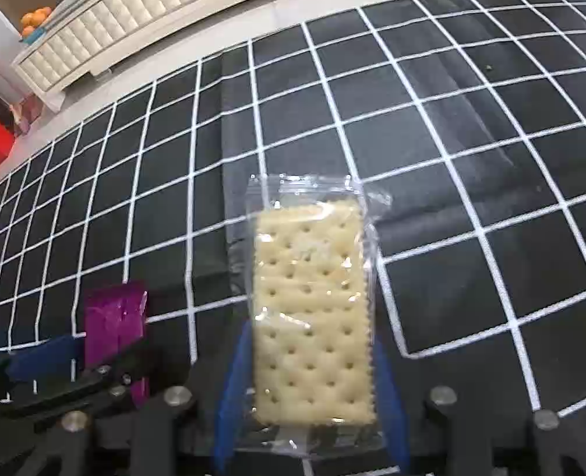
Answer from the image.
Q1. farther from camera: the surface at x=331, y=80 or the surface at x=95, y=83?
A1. the surface at x=95, y=83

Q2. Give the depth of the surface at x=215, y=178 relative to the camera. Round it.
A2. 0.23 meters

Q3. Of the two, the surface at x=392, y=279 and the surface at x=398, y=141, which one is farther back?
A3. the surface at x=398, y=141

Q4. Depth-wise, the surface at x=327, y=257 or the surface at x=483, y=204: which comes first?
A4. the surface at x=327, y=257

